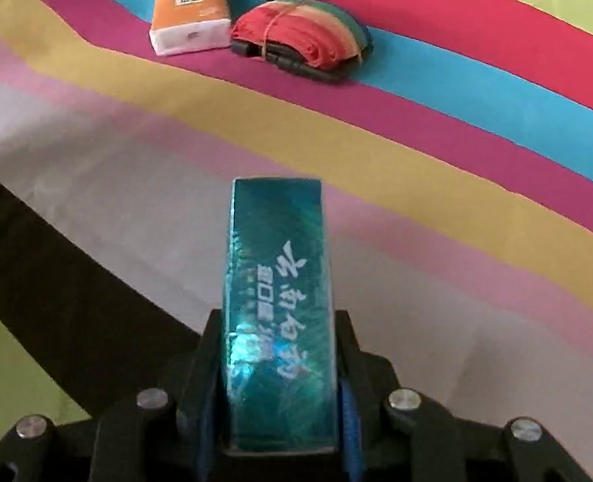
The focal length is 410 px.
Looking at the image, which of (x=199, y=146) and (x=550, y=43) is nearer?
(x=199, y=146)

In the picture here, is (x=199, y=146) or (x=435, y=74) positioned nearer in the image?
(x=199, y=146)

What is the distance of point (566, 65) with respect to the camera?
23.1 cm

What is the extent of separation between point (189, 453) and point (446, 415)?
50 millimetres

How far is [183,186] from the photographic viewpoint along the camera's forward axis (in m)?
0.181

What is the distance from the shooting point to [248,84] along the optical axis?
233mm

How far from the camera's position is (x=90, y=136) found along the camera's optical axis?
0.202 m

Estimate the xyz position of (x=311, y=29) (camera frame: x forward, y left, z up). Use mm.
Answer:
(228, -10, 130)

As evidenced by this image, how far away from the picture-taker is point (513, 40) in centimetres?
24.2

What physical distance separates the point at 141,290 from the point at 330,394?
0.090 metres

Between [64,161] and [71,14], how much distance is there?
171 millimetres

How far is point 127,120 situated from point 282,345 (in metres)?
0.174

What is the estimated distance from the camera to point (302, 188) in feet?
0.398

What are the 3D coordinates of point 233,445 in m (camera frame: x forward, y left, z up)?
(0.084, 0.014, -0.047)

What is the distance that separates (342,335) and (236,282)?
0.101ft

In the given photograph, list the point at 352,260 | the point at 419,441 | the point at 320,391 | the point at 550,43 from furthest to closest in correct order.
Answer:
the point at 550,43
the point at 352,260
the point at 320,391
the point at 419,441

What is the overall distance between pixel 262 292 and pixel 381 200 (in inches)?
3.75

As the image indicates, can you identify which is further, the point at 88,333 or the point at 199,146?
the point at 199,146

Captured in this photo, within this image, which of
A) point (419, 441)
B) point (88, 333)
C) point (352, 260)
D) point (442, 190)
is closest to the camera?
point (419, 441)

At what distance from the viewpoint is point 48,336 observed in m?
0.133

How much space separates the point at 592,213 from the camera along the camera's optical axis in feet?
0.589

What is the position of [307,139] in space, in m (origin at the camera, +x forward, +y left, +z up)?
(0.204, -0.006, 0.052)

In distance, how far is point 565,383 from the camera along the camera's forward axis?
126 mm
